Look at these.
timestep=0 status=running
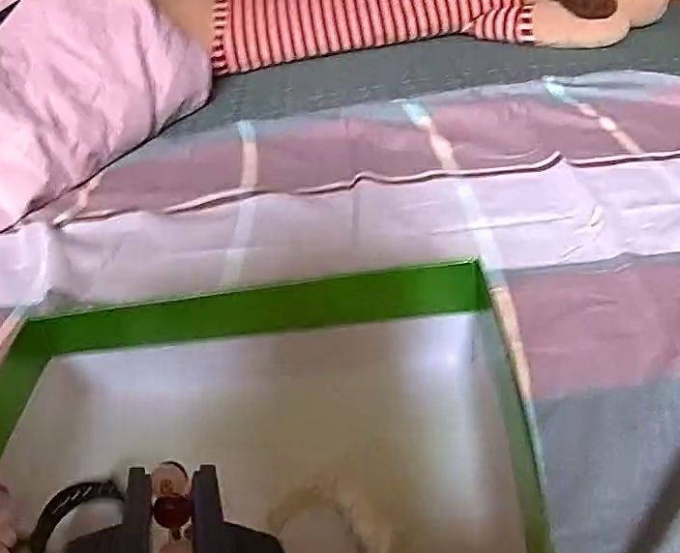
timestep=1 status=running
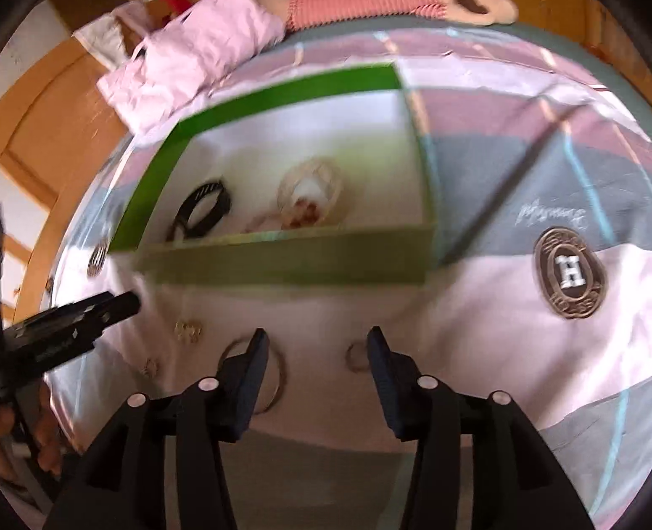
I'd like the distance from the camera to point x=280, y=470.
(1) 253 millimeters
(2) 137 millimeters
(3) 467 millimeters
(2) 137 millimeters

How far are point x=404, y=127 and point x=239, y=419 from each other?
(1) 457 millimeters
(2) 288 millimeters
(2) 288 millimeters

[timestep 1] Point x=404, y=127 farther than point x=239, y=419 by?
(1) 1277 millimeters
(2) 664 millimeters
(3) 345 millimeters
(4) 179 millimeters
(4) 179 millimeters

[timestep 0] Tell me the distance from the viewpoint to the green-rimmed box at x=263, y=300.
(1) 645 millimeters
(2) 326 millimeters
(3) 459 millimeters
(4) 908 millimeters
(2) 326 millimeters

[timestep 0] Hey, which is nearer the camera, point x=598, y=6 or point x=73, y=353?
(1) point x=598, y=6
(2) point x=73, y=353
(2) point x=73, y=353

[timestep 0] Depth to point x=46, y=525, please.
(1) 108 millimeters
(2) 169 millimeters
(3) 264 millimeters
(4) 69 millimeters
(3) 264 millimeters

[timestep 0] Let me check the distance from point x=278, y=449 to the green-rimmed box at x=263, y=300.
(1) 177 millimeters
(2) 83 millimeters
(2) 83 millimeters

